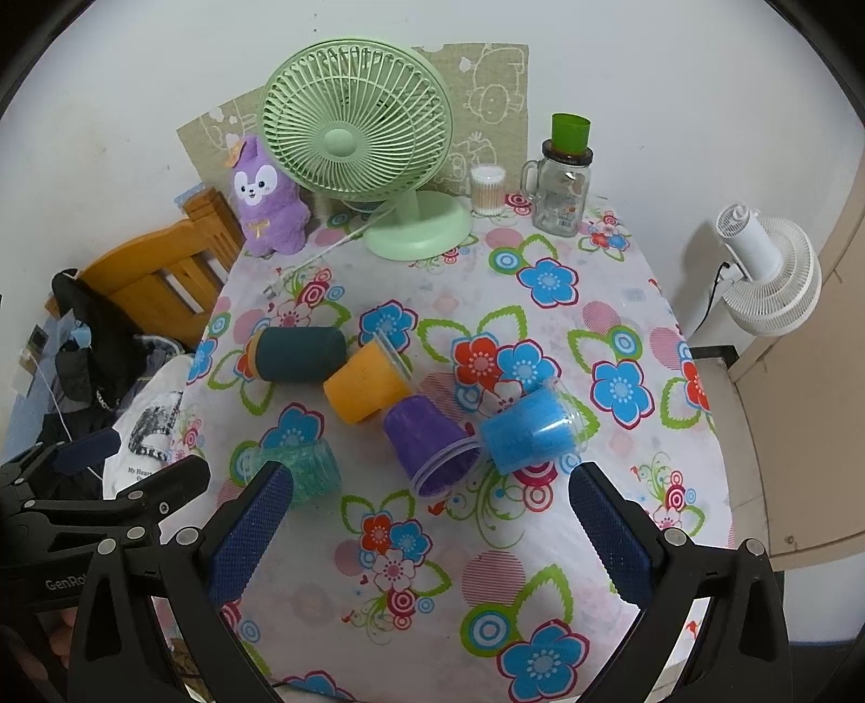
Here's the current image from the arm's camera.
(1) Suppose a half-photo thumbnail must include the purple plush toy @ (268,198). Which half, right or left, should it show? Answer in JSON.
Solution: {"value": "left"}
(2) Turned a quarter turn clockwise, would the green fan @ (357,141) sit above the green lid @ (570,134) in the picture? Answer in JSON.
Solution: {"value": "yes"}
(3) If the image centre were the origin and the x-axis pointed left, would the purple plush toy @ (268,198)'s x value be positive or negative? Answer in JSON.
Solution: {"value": "positive"}
